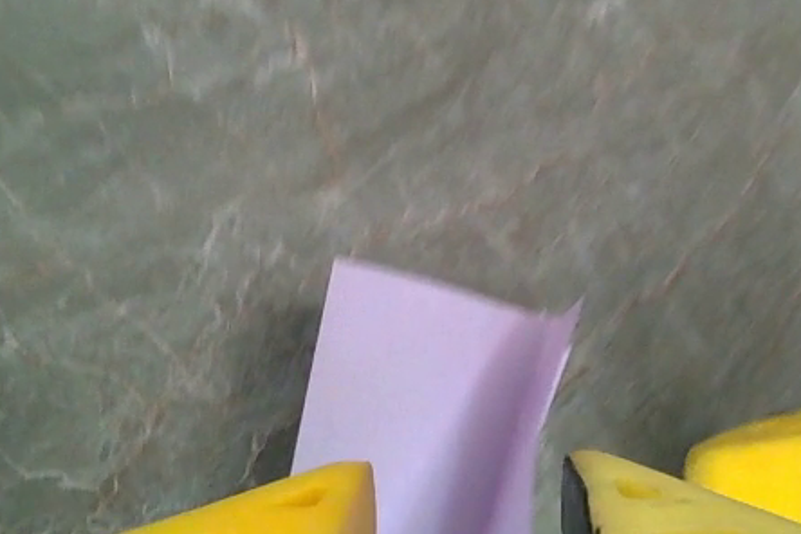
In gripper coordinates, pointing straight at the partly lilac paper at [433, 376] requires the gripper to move down.
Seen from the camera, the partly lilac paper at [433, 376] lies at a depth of 0.177 meters.
